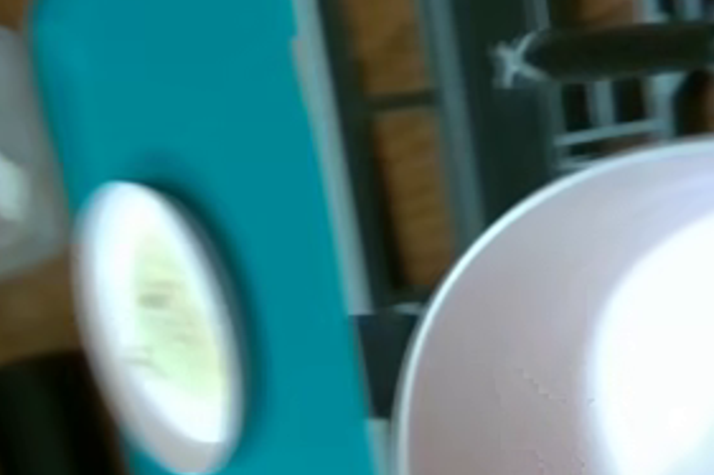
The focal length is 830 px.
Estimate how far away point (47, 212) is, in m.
0.657
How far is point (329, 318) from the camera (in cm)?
39.8
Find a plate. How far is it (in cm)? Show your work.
Location: (151, 293)
Endpoints: (130, 184), (188, 473)
Apparent size = √((188 − 130)² + (473 − 184)²) = 295 px
Actual size ≈ 18.5 cm
Depth = focal length × actual size / apparent size = 830 × 18.5 / 295 = 52.1 cm
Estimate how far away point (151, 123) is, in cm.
49.6
